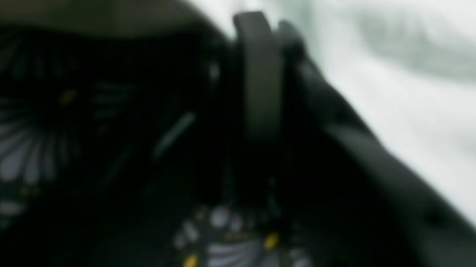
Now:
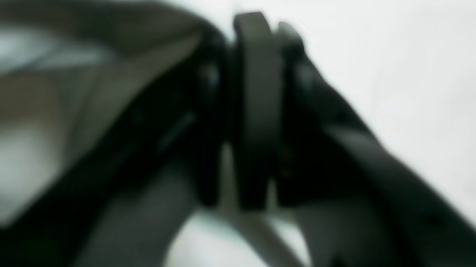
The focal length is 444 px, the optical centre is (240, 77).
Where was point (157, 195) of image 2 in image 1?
on the gripper
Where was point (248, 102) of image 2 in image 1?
on the gripper
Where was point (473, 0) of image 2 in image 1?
out of view
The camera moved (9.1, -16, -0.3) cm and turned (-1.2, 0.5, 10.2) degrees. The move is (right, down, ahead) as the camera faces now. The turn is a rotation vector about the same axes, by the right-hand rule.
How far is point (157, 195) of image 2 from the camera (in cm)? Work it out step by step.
Same point in image 1: it moves with the camera, so can't triangulate
Estimated depth: about 8.0 cm
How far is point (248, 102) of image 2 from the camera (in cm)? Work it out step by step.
Same point in image 1: it moves with the camera, so can't triangulate
Estimated depth: about 9.5 cm
